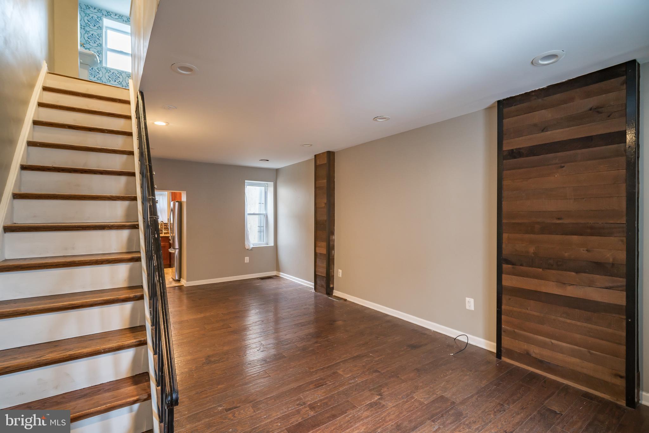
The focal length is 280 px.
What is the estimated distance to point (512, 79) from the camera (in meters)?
2.28

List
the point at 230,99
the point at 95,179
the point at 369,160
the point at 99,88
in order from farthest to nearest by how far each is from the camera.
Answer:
the point at 369,160 → the point at 99,88 → the point at 230,99 → the point at 95,179

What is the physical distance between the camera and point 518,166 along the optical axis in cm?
257

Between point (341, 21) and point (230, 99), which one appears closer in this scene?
point (341, 21)

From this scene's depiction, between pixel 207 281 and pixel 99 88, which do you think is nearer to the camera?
pixel 99 88

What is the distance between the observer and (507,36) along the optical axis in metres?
1.73

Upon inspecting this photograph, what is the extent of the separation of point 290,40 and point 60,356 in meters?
2.11

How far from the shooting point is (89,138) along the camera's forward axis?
2492 millimetres

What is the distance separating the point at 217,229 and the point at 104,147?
3.53m

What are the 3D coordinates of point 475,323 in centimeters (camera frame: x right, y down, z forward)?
(158, 111, 296)

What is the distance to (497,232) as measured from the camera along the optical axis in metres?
2.71

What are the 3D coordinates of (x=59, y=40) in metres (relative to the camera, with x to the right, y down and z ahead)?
(-3.46, -2.29, 3.70)

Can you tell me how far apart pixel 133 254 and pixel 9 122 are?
3.96 feet

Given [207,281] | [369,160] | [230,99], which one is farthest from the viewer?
[207,281]

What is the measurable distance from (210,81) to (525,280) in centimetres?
320

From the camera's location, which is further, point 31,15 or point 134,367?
point 31,15

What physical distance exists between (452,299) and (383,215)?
141 centimetres

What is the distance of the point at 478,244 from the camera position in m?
2.93

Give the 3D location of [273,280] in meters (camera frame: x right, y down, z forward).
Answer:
(-1.08, 1.36, 6.04)

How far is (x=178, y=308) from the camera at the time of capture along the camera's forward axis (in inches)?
165

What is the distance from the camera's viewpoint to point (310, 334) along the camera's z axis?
3242 millimetres

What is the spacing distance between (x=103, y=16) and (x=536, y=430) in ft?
27.2

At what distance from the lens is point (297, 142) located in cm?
426
